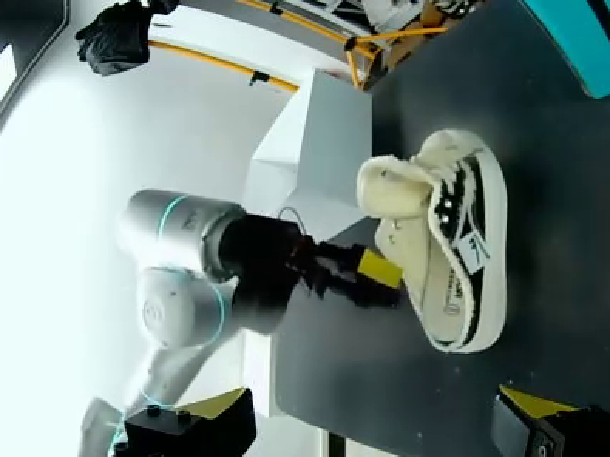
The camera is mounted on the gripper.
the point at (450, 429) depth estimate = 11.0 in
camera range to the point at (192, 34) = 76.4 in
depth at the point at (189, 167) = 69.2 in
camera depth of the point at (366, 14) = 85.2 in
